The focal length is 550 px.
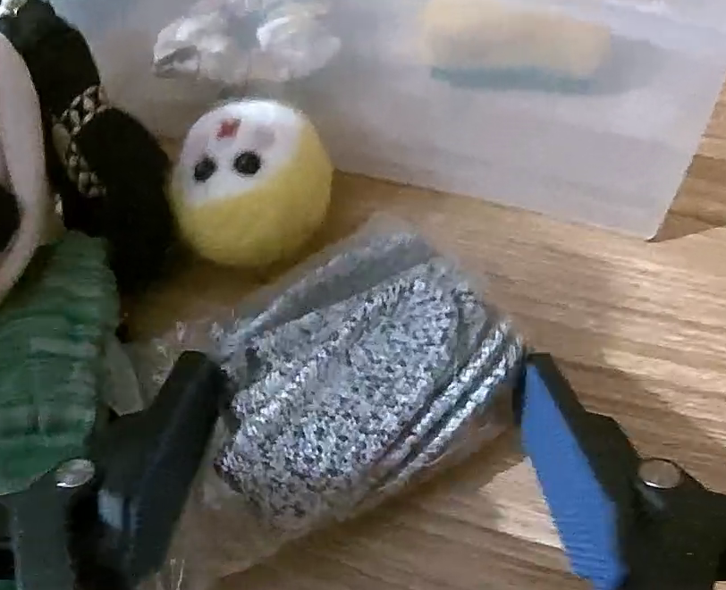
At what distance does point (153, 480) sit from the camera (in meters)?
0.07

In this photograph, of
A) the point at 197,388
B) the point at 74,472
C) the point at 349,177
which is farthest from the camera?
the point at 349,177

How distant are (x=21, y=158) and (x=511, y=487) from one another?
138mm

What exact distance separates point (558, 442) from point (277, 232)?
0.277 feet

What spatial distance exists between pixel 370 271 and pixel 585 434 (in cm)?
5.9

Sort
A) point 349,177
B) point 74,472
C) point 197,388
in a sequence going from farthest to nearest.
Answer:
point 349,177
point 197,388
point 74,472

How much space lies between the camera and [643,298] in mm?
136

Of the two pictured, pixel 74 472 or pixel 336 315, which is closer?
pixel 74 472

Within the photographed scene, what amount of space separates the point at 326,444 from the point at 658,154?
0.330ft

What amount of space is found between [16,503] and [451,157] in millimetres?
133

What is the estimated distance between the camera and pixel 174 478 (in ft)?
0.27

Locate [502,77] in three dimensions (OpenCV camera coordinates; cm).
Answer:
(3.3, -5.0, 11.7)

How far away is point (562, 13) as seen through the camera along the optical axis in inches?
3.72

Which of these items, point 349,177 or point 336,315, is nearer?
point 336,315

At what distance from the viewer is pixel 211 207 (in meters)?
0.14

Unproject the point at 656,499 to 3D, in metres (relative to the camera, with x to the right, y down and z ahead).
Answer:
(0.043, 0.031, 0.069)

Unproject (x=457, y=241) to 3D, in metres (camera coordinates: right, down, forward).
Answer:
(0.027, -0.015, 0.154)

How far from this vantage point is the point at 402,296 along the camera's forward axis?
0.374 feet

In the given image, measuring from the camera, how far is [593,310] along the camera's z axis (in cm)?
13.6

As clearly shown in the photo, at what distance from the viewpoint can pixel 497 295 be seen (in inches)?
5.62

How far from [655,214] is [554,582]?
9.8 centimetres

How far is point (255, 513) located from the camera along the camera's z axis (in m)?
0.10

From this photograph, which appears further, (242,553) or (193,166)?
(193,166)
